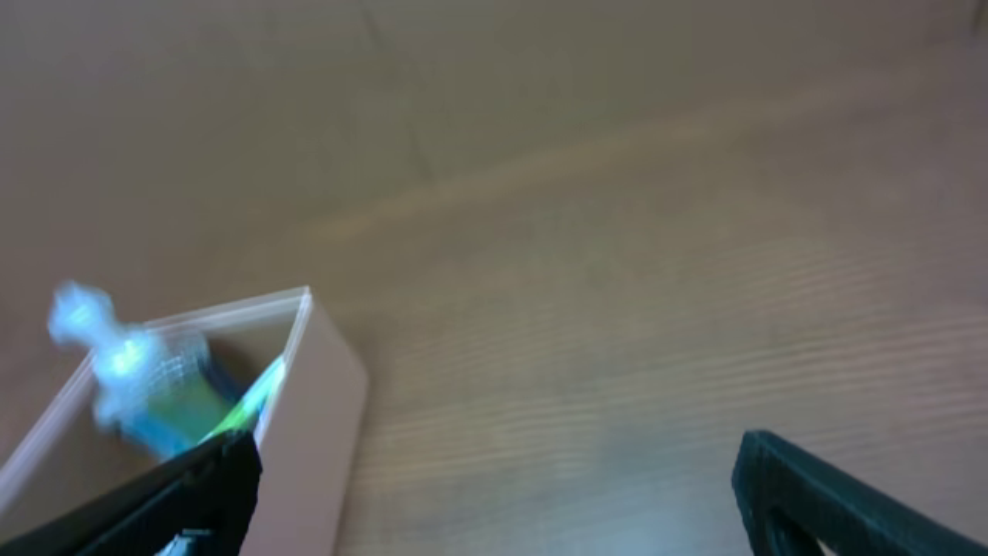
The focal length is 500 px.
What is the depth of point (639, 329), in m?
0.394
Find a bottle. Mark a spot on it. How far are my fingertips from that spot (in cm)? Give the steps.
Where the fingertips would meet: at (488, 460), depth ≈ 9.5 cm
Bottle: at (159, 402), depth ≈ 34.4 cm
Forward = object depth − fingertip depth = 34.4 − 9.5 = 24.9 cm
Right of the fingertips ≈ -22.8 cm
Down from the fingertips ≈ 5.3 cm
Straight-line distance = √(forward² + right² + down²) = √(24.9² + (-22.8)² + 5.3²) = 34.2 cm
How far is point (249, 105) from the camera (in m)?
0.592
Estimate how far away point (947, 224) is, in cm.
38.7
